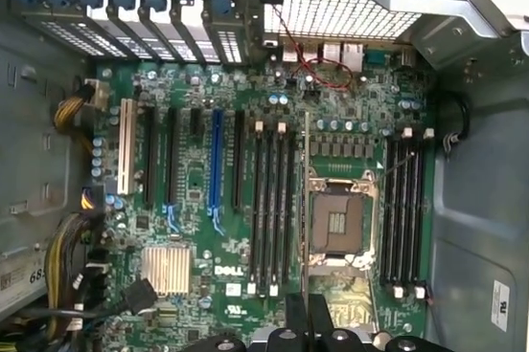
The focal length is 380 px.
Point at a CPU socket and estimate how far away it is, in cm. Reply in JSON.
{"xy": [338, 222], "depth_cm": 35.8}
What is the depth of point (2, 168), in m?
0.24
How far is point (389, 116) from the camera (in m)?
0.36
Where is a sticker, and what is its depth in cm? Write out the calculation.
Position in the image: (498, 304)
Edge pixels: (498, 327), (502, 283)
Apparent span = √((502 − 498)² + (327 − 283)²) = 44 px
Physical span ≈ 3.0 cm
Depth = focal length × physical span ÷ apparent span = 380 × 3.0 ÷ 44 = 25.9 cm
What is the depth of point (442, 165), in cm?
35.4
